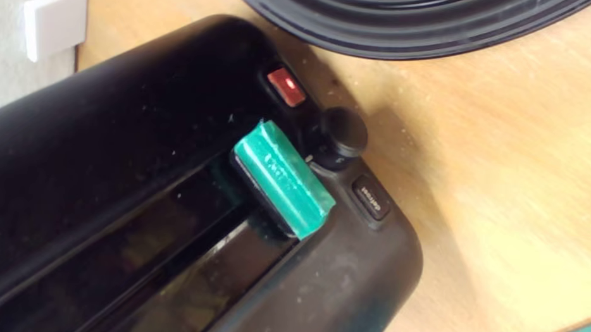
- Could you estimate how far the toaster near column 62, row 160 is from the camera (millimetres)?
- It's roughly 205 millimetres from the lens.
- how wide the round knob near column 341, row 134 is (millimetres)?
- Something like 35 millimetres.
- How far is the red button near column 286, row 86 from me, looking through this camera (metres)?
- Somewhere near 0.290 metres.
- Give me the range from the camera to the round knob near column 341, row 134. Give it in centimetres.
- 27.5 centimetres or so.
